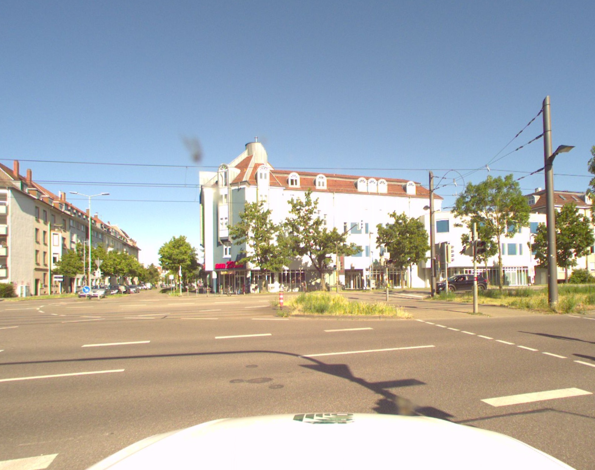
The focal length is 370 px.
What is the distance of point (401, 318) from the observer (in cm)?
1250

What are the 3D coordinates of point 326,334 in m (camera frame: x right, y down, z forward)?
(0.77, 2.58, 9.35)

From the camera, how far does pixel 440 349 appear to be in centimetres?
722

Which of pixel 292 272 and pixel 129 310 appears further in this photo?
pixel 292 272

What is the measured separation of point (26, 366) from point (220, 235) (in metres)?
41.6

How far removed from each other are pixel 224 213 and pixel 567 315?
40.5 m

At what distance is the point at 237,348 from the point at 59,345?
182 inches

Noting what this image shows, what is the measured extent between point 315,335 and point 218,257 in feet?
133

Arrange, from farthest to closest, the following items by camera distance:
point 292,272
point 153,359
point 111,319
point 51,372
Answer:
point 292,272, point 111,319, point 153,359, point 51,372

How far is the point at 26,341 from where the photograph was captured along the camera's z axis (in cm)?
960

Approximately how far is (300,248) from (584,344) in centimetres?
4008

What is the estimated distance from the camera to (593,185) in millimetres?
15450

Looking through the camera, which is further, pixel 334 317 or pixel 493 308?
pixel 493 308

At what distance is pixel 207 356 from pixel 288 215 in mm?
44007

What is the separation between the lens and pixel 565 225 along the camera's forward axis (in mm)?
40859

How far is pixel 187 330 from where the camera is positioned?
11.0 meters

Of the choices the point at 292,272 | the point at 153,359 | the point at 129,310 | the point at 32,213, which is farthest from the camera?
the point at 32,213

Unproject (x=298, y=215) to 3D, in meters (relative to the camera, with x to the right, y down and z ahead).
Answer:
(0.27, -2.29, 46.34)

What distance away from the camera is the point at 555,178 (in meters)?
14.5

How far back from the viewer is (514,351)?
684 cm

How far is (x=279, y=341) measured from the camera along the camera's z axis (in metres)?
8.50

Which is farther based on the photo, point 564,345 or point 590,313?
point 590,313

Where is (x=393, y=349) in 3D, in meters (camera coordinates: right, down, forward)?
(2.00, 2.33, 7.28)
